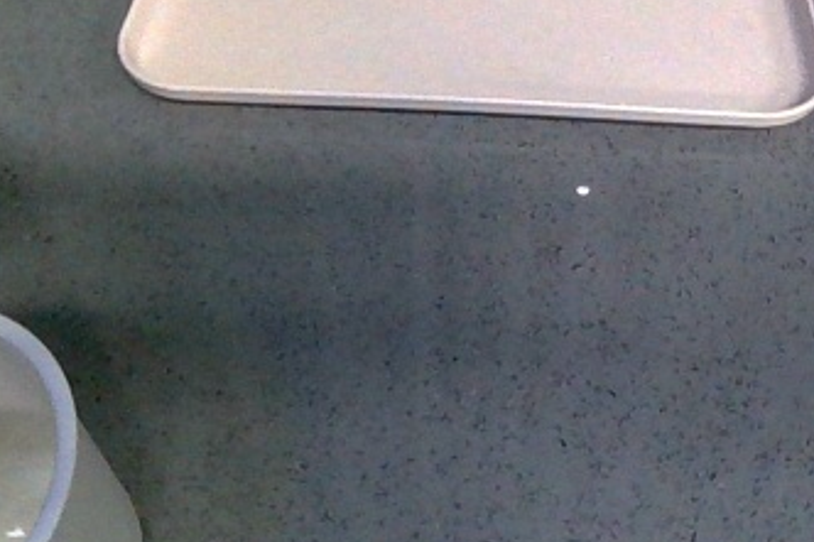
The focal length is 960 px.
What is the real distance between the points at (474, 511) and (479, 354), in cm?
5.6
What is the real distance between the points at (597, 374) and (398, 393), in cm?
6.9
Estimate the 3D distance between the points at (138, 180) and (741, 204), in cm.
24.4
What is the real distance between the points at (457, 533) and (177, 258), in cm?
14.9
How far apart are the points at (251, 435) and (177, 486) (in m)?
0.028
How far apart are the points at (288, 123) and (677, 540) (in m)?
0.225
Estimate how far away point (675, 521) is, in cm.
30.4
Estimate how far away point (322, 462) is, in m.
0.314
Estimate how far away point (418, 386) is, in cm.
33.1
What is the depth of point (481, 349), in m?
0.341
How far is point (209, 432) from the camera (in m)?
0.319
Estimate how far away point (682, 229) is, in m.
0.378
